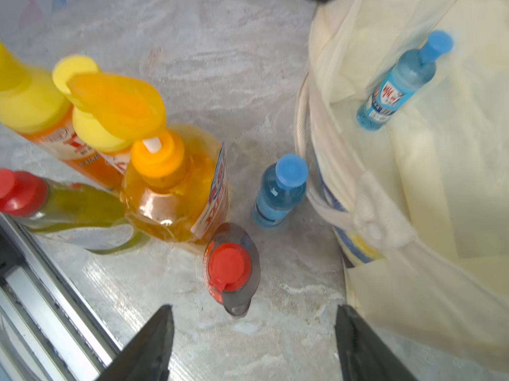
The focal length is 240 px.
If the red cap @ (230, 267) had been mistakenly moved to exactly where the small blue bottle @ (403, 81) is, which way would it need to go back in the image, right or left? Left
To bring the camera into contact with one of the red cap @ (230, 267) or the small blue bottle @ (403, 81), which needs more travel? The small blue bottle
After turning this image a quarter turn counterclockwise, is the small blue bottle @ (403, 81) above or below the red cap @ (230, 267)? Above
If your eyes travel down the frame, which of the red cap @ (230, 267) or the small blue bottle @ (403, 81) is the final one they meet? The red cap
